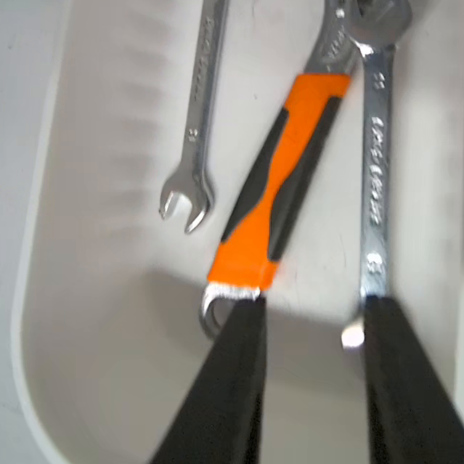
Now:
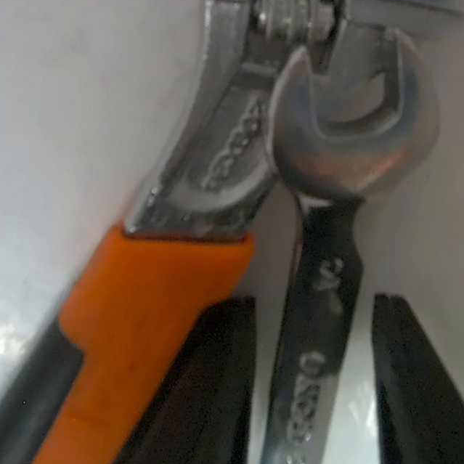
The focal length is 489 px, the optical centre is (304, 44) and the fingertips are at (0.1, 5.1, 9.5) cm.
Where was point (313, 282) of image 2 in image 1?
[372, 84]
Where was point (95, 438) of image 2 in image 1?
[293, 145]
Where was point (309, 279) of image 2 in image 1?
[371, 83]
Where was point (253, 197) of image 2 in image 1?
[346, 56]
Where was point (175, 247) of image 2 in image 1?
[318, 76]
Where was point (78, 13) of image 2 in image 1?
[279, 4]
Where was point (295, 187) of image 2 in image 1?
[358, 48]
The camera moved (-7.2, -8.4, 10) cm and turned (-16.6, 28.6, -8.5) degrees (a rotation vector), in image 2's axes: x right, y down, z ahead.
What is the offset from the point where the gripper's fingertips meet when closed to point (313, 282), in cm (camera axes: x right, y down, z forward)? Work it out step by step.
In image 1: (372, 84)
Lens distortion: small
With the camera's turn undone = (372, 84) rotated by (16.6, -28.6, 8.5) degrees = (121, -73)
Disparity in y = -73 - 282 = -355 px
Pixels from centre = -73 - 44 = -117 px
Depth = (focal length * move down - pixels from centre * move ahead) / disparity = (489 * (-8.4) - (-117) * 10) / (-355) = (-4107.6 - (-1170)) / (-355) = -2937.6 / (-355) = 8.3 cm
Right of the camera: about 0.2 cm
Down from the camera: about 3.8 cm
From the fingertips = (right, down, depth) - fingertips = (0.2, 3.8, 8.3) - (0.1, 5.1, 9.5) = (0.1, -1.3, -1.2) cm
Between the fingers? maybe
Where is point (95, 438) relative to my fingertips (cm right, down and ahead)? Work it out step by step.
In image 1: (293, 145)
Lens distortion: small
With the camera's turn undone = (293, 145) rotated by (16.6, -28.6, 8.5) degrees = (18, -20)
Disparity in y = -20 - 438 = -458 px
Pixels from centre = -20 - 44 = -64 px
Depth = (focal length * move down - pixels from centre * move ahead) / disparity = (489 * (-8.4) - (-64) * 10) / (-458) = (-4107.6 - (-640)) / (-458) = -3467.6 / (-458) = 7.6 cm
Right of the camera: about -3.3 cm
Down from the camera: about 5.7 cm
From the fingertips = (right, down, depth) - fingertips = (-3.3, 5.7, 7.6) - (0.1, 5.1, 9.5) = (-3.4, 0.6, -1.9) cm
Between the fingers? maybe
